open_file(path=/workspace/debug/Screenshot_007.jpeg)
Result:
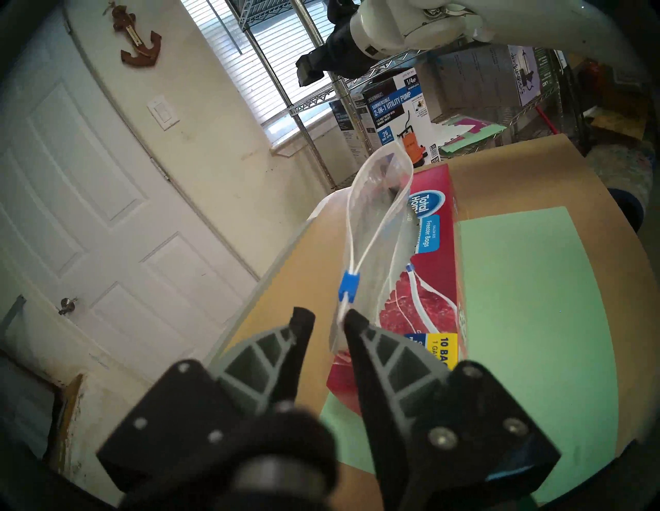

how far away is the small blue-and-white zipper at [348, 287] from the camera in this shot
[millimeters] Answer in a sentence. Its depth is about 144 millimeters.
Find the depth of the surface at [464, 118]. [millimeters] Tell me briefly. Depth: 983 millimeters.
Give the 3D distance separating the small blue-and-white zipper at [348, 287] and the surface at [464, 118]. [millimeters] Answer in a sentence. I get 1175 millimeters.
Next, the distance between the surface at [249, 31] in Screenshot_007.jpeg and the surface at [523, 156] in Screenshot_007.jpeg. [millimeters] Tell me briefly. About 965 millimeters.
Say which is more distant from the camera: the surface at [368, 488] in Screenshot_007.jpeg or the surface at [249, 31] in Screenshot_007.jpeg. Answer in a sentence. The surface at [249, 31] in Screenshot_007.jpeg is further away.
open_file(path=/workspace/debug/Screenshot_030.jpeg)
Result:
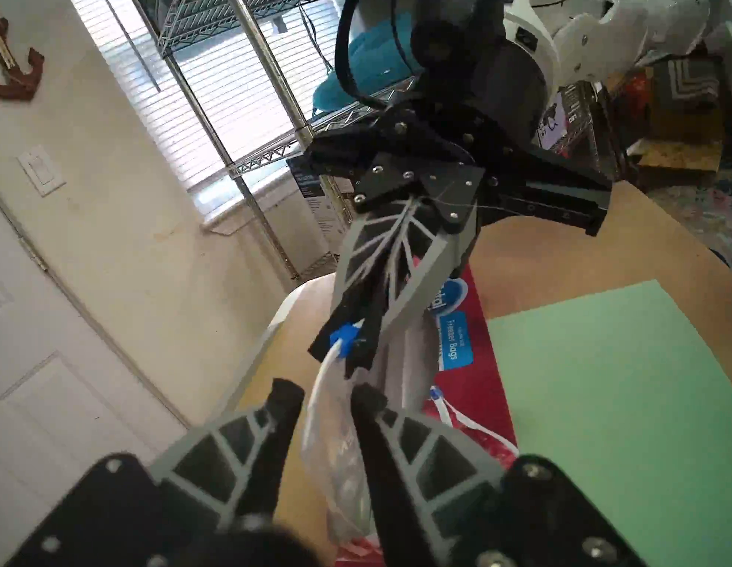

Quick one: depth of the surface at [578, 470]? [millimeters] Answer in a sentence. It's about 183 millimeters away.
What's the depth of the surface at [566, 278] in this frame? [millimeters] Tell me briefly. Around 330 millimeters.
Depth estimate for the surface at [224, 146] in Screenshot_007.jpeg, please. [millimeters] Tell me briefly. Around 954 millimeters.
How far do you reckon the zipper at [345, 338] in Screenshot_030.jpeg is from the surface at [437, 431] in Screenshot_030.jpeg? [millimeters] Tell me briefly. Estimated: 50 millimeters.
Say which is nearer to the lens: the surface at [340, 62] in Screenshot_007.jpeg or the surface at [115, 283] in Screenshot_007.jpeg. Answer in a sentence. The surface at [340, 62] in Screenshot_007.jpeg sits closer.
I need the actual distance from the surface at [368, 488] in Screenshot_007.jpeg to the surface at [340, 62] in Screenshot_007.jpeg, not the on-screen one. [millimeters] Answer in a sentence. I'd say 474 millimeters.
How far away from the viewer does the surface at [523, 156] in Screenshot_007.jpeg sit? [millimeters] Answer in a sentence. It's roughly 346 millimeters from the lens.
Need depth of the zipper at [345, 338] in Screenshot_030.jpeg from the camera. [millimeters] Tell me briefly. Depth: 131 millimeters.
